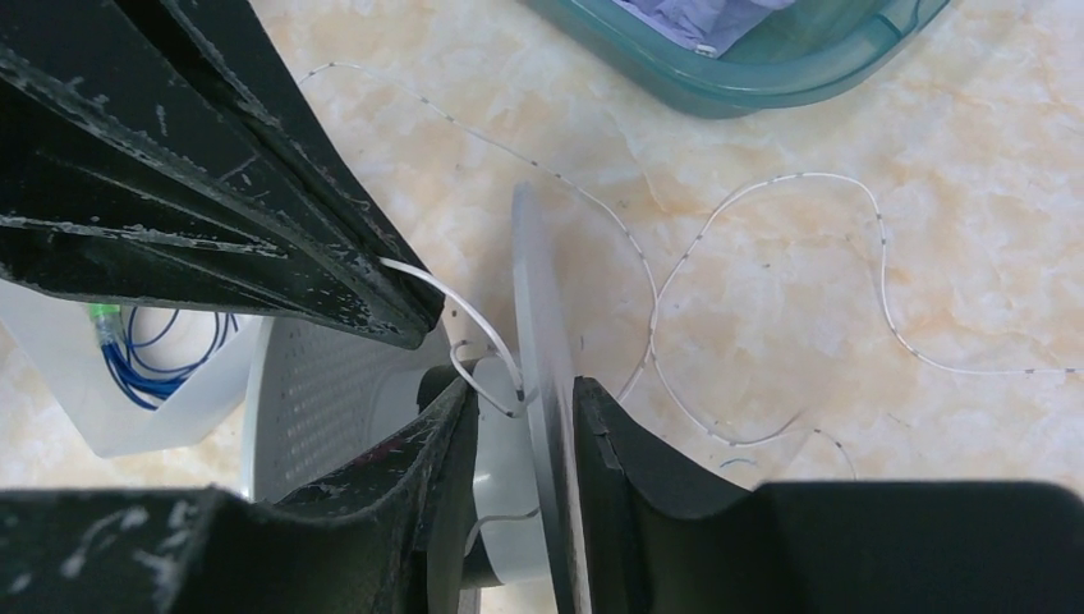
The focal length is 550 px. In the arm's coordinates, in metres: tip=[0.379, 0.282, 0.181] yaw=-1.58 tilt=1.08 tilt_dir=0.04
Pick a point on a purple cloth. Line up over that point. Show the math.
Purple cloth: at (727, 26)
Going straight down, the gripper lands at: (527, 387)
Error right in the picture: about 0.095 m
Error up in the picture: about 0.202 m
Picture right, in the arm's axes = (cos(yaw), sin(yaw)) = (cos(-1.58), sin(-1.58)) = (-0.009, -1.000)
Picture up, in the arm's axes = (-sin(yaw), cos(yaw)) = (1.000, -0.009)
Move = error right * picture right + error up * picture up = 0.095 * (-0.009, -1.000) + 0.202 * (1.000, -0.009) = (0.201, -0.097) m
Target = tip + move = (0.379, 0.282) + (0.201, -0.097) = (0.580, 0.185) m
Distance to move = sqrt(0.201^2 + (-0.097)^2) = 0.223 m
Already lined up (within 0.02 m)? 0.223 >= 0.02, so no
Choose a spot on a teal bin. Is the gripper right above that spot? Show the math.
Teal bin: at (845, 50)
Going straight down, the gripper lands at: (527, 387)
Error right in the picture: about 0.129 m
Error up in the picture: about 0.148 m
Picture right, in the arm's axes = (cos(yaw), sin(yaw)) = (cos(-1.58), sin(-1.58)) = (-0.009, -1.000)
Picture up, in the arm's axes = (-sin(yaw), cos(yaw)) = (1.000, -0.009)
Move = error right * picture right + error up * picture up = 0.129 * (-0.009, -1.000) + 0.148 * (1.000, -0.009) = (0.147, -0.130) m
Target = tip + move = (0.379, 0.282) + (0.147, -0.130) = (0.526, 0.152) m
Distance to move = sqrt(0.147^2 + (-0.130)^2) = 0.196 m
Lined up (within 0.02 m)? 0.196 >= 0.02, so no
